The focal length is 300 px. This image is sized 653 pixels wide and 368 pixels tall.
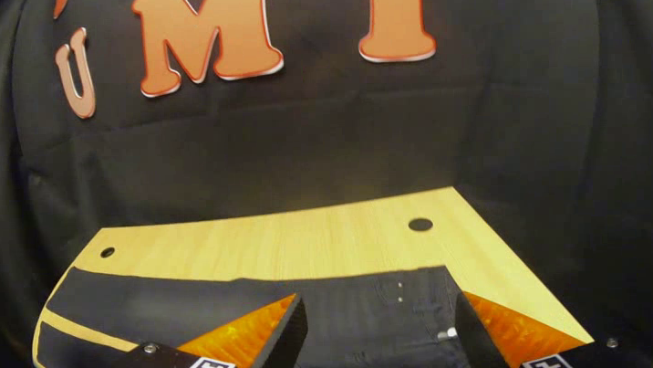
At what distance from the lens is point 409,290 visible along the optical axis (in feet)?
1.45

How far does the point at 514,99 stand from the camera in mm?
525

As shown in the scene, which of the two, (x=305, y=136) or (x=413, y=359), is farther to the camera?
(x=305, y=136)

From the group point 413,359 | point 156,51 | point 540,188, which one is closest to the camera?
point 413,359

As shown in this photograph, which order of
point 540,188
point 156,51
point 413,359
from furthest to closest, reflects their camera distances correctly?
1. point 540,188
2. point 156,51
3. point 413,359

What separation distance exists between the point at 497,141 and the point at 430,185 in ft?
0.68

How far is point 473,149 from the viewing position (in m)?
0.62

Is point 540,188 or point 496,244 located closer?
point 496,244

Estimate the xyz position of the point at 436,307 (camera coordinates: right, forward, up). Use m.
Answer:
(0.162, 0.394, -0.221)

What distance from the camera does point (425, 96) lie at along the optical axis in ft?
1.80

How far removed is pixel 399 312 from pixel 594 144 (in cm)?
64.8

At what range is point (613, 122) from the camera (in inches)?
17.43

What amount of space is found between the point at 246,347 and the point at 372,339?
33.2 cm

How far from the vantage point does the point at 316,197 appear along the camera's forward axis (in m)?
0.70

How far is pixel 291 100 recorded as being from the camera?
1.827ft

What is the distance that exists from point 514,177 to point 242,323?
2.441ft

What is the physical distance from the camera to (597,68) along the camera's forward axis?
16.83 inches

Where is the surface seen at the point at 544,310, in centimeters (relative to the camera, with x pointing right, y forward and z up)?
(34.6, 34.3, -24.9)

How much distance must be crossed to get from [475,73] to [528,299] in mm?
512

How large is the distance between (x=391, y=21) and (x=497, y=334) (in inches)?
21.76

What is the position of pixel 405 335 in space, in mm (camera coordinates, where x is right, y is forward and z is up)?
(102, 355, -247)

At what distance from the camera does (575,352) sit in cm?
5.3

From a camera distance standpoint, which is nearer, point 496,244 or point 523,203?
point 496,244
